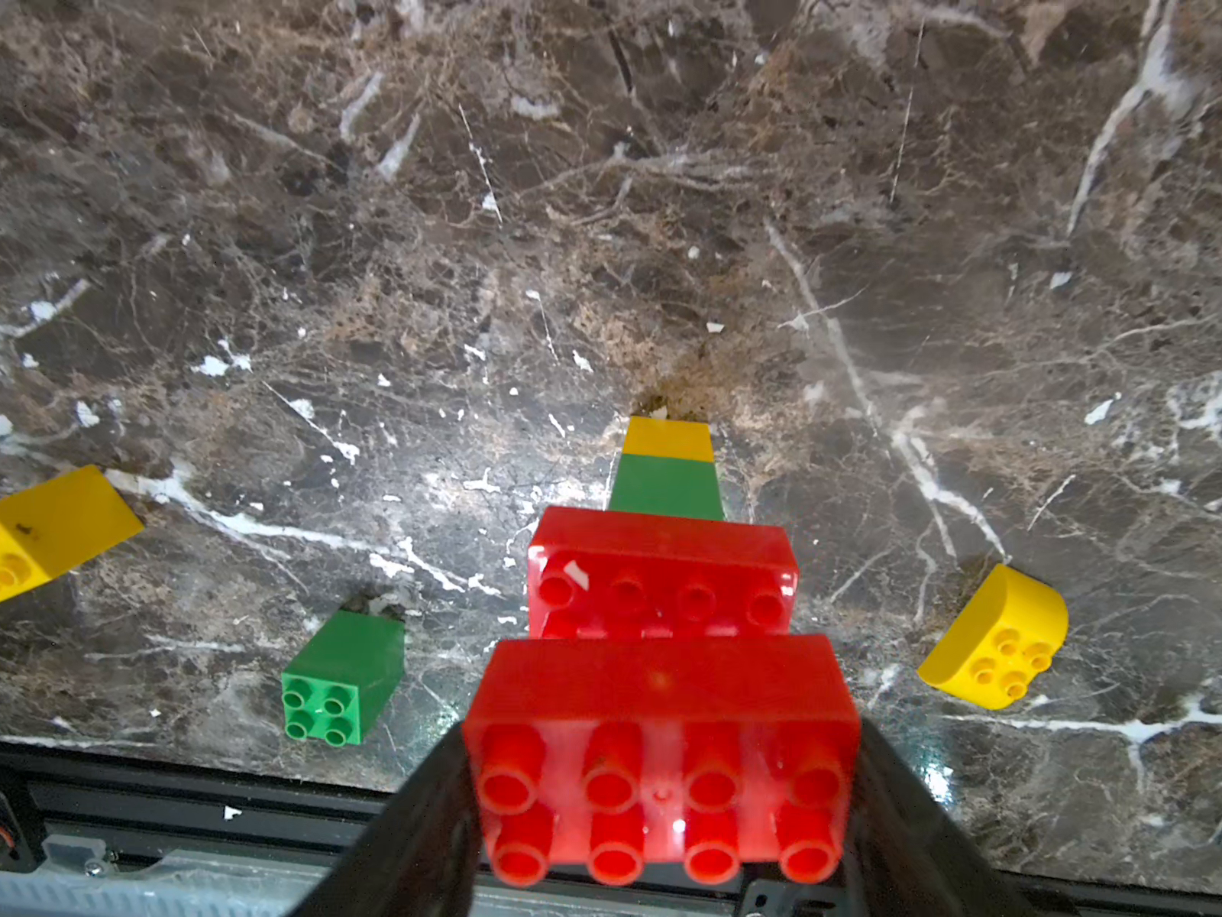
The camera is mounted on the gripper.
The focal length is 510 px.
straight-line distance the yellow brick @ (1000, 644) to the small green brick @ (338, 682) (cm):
27.5
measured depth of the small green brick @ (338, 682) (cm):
21.0
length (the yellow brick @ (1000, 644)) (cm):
5.9
